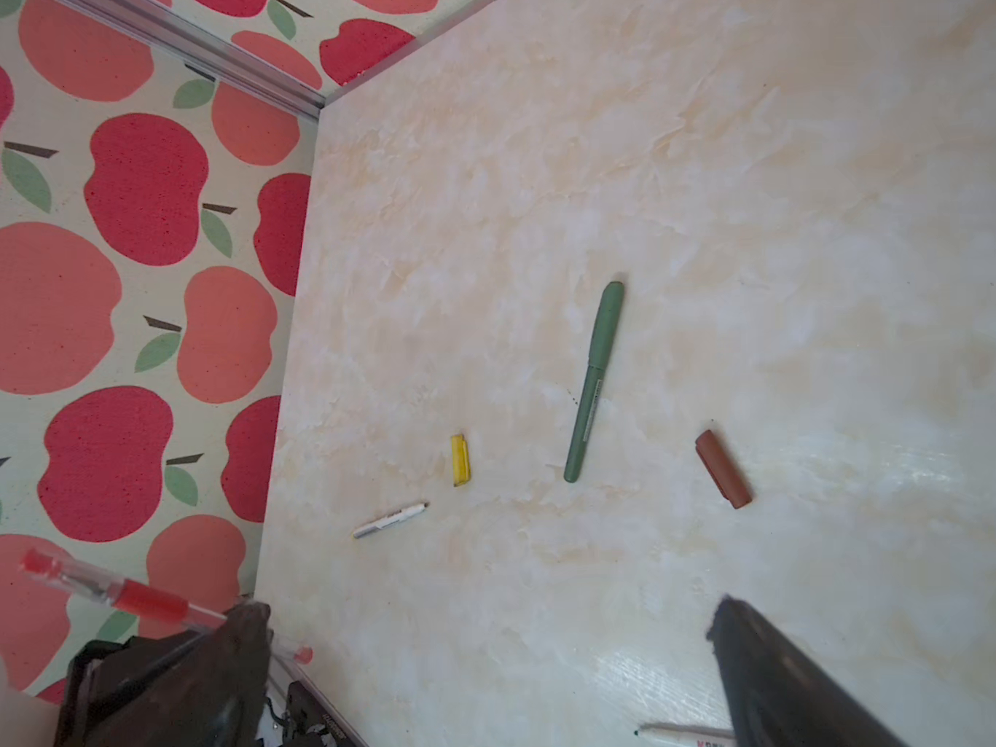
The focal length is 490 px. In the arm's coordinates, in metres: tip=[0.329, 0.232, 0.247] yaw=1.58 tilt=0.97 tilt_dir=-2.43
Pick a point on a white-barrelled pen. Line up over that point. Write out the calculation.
White-barrelled pen: pixel (374, 526)
Where the gripper would land: (792, 533)
Offset right in the picture: about -0.380 m
Offset up in the picture: about -0.025 m
Picture right, in the arm's axes = (cos(yaw), sin(yaw)) = (cos(1.58), sin(1.58)) = (-0.009, 1.000)
Picture up, in the arm's axes = (-sin(yaw), cos(yaw)) = (-1.000, -0.009)
Move = offset right * picture right + offset up * picture up = -0.380 * (-0.009, 1.000) + (-0.025) * (-1.000, -0.009) = (0.028, -0.380) m
Goal = tip + move = (0.329, 0.232) + (0.028, -0.380) = (0.357, -0.148) m
Length of the move = sqrt(0.028^2 + (-0.380)^2) = 0.381 m
Lined up before the move (within 0.02 m)? 0.381 >= 0.02, so no
